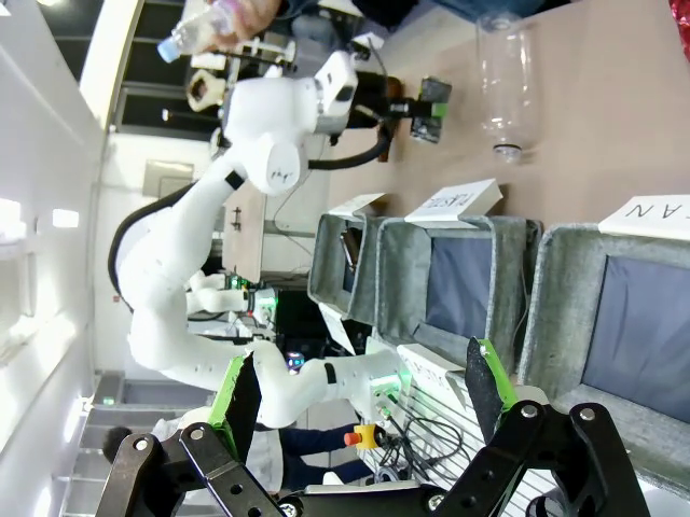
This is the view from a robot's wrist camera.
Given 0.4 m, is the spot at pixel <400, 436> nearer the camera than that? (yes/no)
no

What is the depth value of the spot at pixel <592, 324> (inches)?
14 in

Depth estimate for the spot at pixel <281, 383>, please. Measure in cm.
77 cm

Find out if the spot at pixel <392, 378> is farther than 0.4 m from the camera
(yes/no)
yes

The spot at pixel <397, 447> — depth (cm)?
85 cm

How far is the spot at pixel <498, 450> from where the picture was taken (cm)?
8 cm

